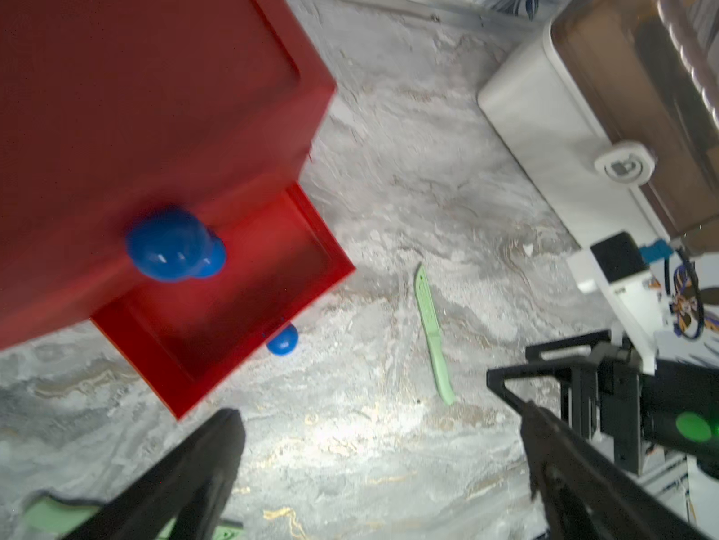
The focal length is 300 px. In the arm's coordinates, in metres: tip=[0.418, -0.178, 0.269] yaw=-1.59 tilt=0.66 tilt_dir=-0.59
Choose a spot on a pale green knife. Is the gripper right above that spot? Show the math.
Pale green knife: pixel (423, 287)
Spot straight below the gripper: (295, 321)
Offset right in the image: about 0.157 m
Offset up in the image: about 0.033 m
Image right, in the arm's axes = (cos(yaw), sin(yaw)) = (cos(-1.59), sin(-1.59)) = (-0.019, -1.000)
Image up, in the arm's axes = (-sin(yaw), cos(yaw)) = (1.000, -0.019)
Move = offset right * image right + offset up * image up = 0.157 * (-0.019, -1.000) + 0.033 * (1.000, -0.019) = (0.030, -0.158) m
Goal = tip + move = (0.418, -0.178) + (0.030, -0.158) = (0.448, -0.336) m
Distance to move = sqrt(0.030^2 + (-0.158)^2) = 0.161 m
Lined up (within 0.02 m)? 0.161 >= 0.02, so no
